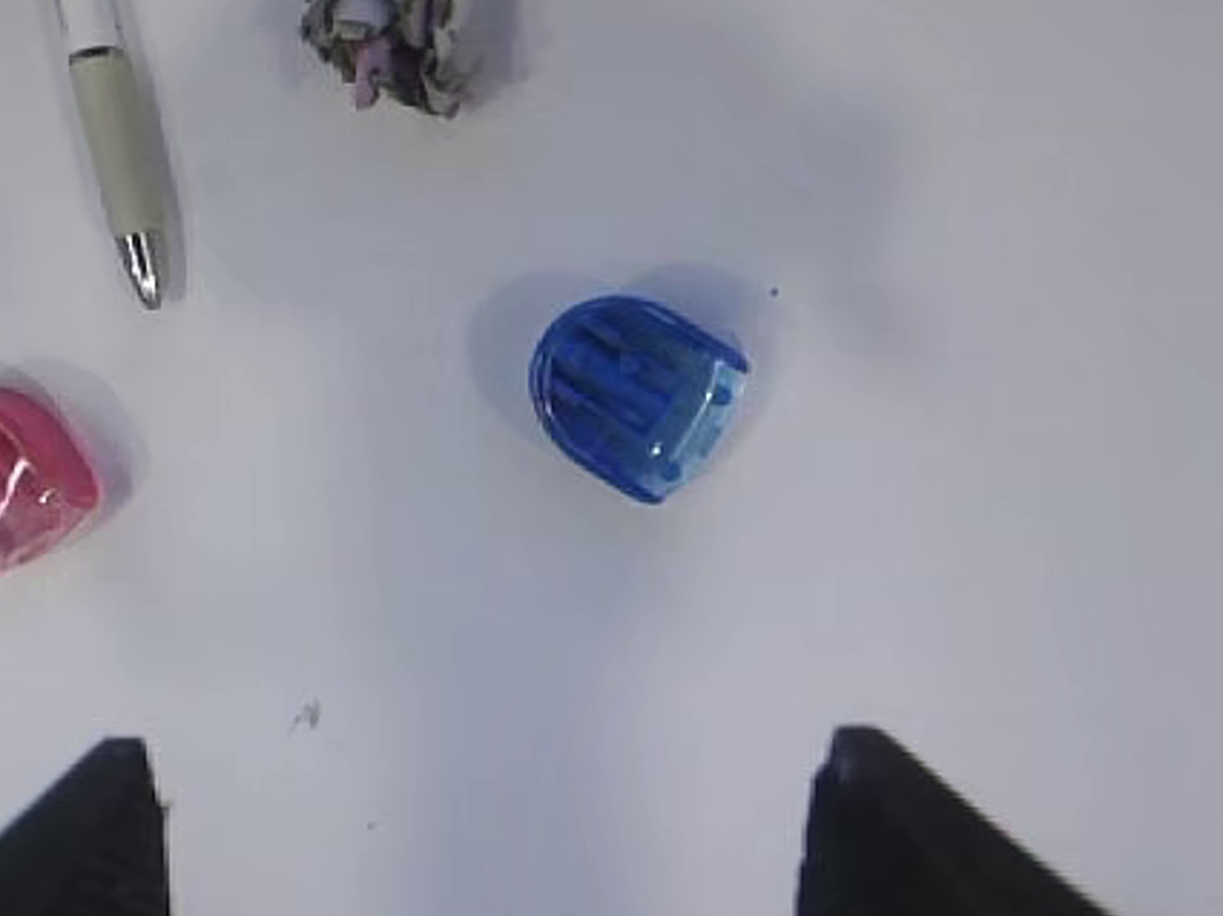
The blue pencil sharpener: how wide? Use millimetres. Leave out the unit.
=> 40
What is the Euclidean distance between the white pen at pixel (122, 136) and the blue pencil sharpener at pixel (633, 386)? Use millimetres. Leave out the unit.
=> 121
